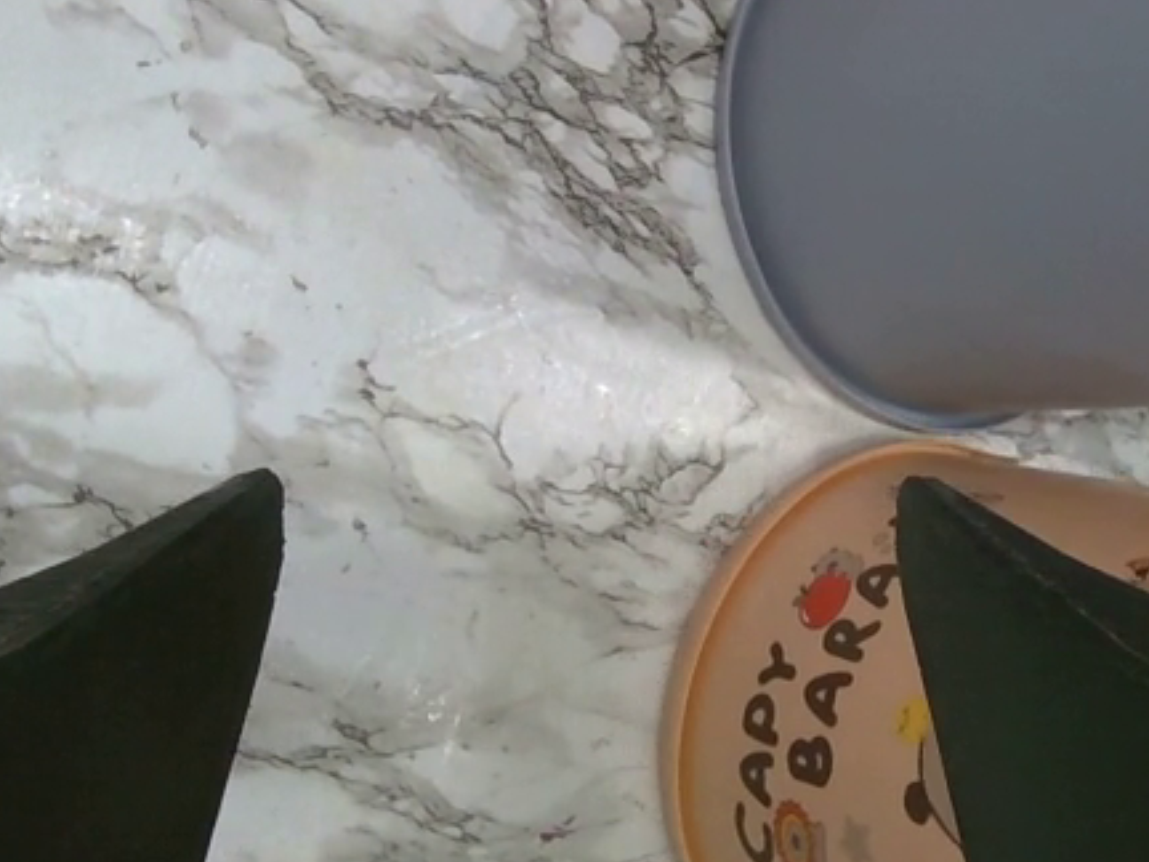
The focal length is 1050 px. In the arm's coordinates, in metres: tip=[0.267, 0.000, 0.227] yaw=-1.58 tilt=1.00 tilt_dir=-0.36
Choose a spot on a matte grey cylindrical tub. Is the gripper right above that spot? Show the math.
Matte grey cylindrical tub: at (1099, 94)
Where the gripper would land: (300, 445)
Gap right in the picture ≈ 0.175 m
Gap up in the picture ≈ 0.096 m
Picture right, in the arm's axes = (cos(yaw), sin(yaw)) = (cos(-1.58), sin(-1.58)) = (-0.009, -1.000)
Picture up, in the arm's axes = (-sin(yaw), cos(yaw)) = (1.000, -0.009)
Move = gap right × picture right + gap up × picture up = 0.175 × (-0.009, -1.000) + 0.096 × (1.000, -0.009) = (0.094, -0.176) m
Target = tip + move = (0.267, 0.000) + (0.094, -0.176) = (0.361, -0.176) m
Distance to move = √(0.094² + (-0.176)²) = 0.200 m
Lined up (within 0.02 m)? 0.200 ≥ 0.02, so no
